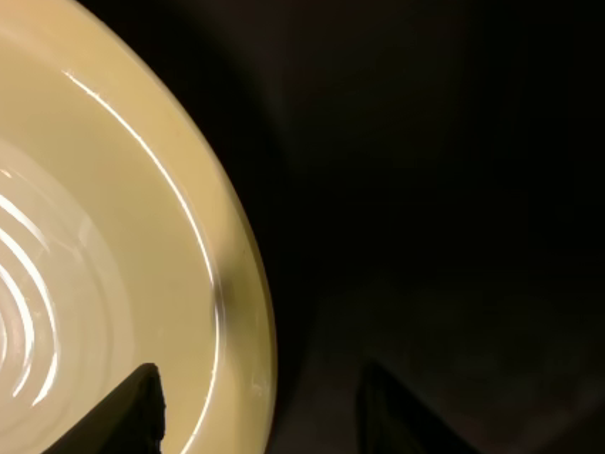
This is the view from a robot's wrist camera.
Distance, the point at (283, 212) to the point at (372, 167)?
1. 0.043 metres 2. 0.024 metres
2. 0.024 metres

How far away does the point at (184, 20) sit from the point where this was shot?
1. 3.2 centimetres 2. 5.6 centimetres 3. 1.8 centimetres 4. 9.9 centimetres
4. 9.9 centimetres

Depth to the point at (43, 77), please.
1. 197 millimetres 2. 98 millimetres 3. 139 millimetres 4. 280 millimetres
2. 98 millimetres

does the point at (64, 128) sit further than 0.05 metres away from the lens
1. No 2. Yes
2. Yes

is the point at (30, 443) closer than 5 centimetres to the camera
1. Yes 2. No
2. No

